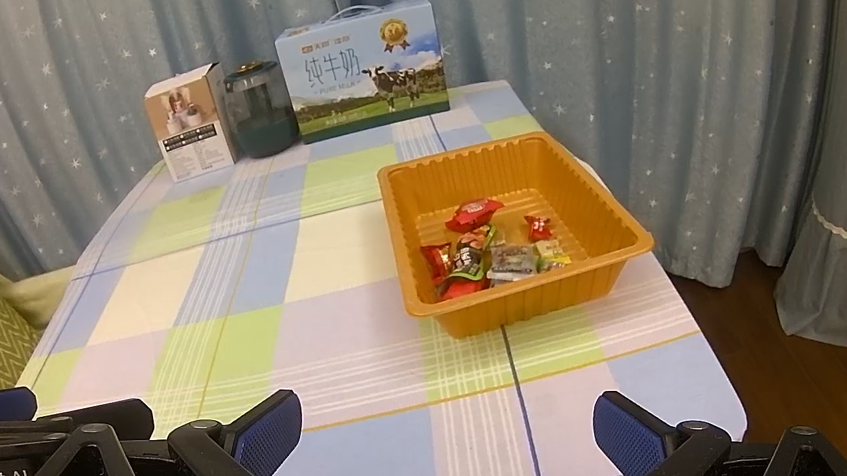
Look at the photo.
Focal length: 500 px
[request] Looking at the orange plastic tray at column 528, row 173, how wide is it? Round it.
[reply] 21 cm
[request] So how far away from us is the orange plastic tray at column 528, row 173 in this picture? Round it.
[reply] 61 cm
